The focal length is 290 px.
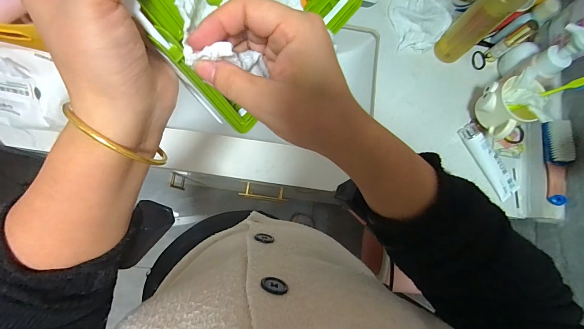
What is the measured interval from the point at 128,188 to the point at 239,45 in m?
0.124

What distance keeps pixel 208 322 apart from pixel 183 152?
1.385 ft

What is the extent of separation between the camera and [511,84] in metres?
0.542

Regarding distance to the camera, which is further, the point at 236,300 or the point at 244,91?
the point at 236,300

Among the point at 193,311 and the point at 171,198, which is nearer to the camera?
the point at 193,311

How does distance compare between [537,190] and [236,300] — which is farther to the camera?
[537,190]

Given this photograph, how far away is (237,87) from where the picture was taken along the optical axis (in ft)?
0.561

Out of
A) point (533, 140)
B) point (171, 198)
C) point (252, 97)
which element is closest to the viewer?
point (252, 97)

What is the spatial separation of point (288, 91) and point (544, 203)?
2.129 ft

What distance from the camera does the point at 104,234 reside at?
8.12 inches

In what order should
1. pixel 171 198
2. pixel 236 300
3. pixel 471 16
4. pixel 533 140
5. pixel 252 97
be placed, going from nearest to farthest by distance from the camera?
pixel 252 97 < pixel 236 300 < pixel 471 16 < pixel 533 140 < pixel 171 198

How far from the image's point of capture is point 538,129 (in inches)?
23.55

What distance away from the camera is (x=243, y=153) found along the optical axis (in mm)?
581

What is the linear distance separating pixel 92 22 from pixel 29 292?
17.4 centimetres

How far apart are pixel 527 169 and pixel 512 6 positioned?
0.328 metres

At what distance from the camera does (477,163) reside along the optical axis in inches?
23.62

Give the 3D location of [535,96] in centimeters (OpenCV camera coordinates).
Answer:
(44.6, -12.4, 52.1)

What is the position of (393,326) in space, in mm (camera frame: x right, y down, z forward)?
(68, 108, 193)

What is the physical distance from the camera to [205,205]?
1.397 m

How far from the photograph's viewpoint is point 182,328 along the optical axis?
0.566ft

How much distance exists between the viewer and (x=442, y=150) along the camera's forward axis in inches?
24.06

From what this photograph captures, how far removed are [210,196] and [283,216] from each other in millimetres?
364

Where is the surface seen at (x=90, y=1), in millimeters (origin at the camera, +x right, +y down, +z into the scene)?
(-92, -74, 134)
